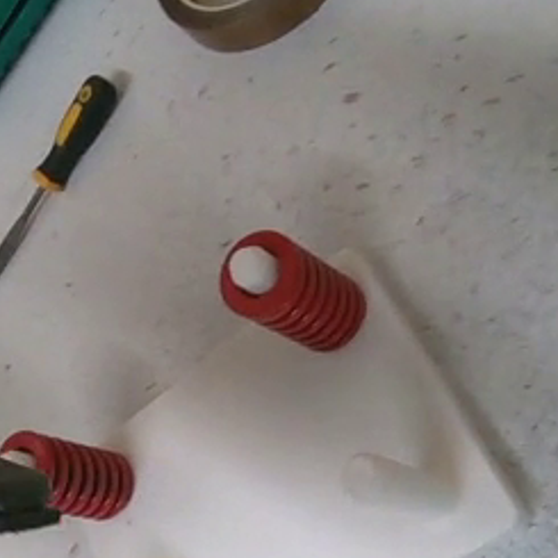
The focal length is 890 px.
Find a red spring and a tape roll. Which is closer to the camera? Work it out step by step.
Red spring: at (313, 306), depth ~ 29.8 cm
Tape roll: at (231, 28), depth ~ 38.2 cm
Compare the depths: 29.8 < 38.2
Closer to the camera: red spring
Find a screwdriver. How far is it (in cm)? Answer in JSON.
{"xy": [94, 103], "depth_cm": 42.9}
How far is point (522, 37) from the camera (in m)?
0.315
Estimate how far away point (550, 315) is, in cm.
29.1
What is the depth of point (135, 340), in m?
0.395
